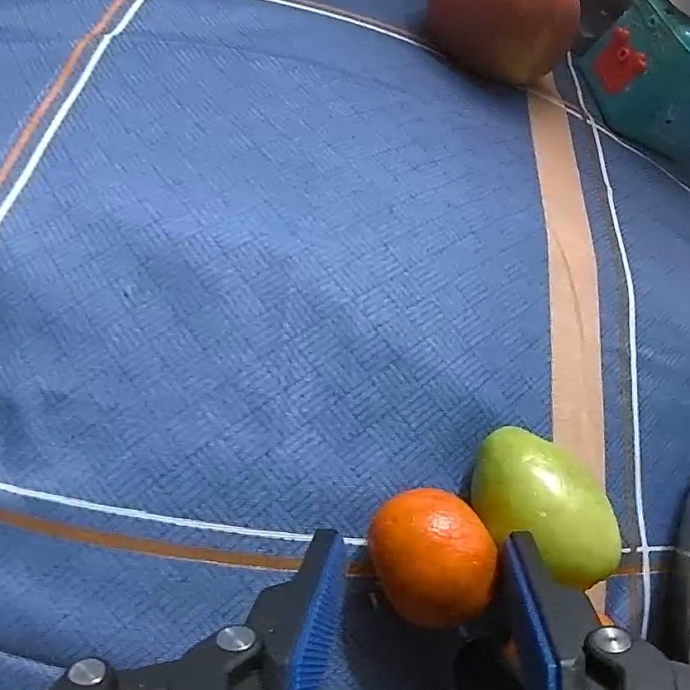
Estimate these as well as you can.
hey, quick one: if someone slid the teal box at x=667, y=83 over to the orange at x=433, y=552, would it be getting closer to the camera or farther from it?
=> closer
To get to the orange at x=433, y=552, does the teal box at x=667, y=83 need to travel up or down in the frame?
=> down
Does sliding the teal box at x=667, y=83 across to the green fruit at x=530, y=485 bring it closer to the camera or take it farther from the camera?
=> closer
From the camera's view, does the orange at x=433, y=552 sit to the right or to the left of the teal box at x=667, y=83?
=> left
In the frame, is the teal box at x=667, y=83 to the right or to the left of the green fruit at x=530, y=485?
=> right
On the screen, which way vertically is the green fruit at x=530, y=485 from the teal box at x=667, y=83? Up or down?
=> down
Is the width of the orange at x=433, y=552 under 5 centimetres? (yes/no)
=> Yes
